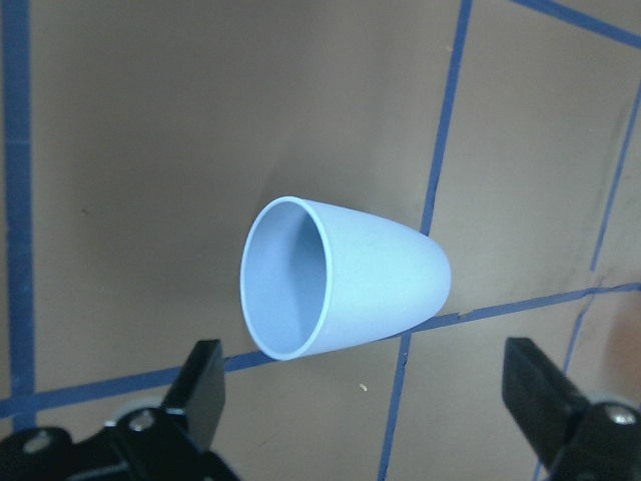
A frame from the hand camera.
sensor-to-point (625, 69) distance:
41 centimeters
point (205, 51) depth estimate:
22 centimeters
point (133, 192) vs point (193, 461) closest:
point (193, 461)
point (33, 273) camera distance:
21 centimeters
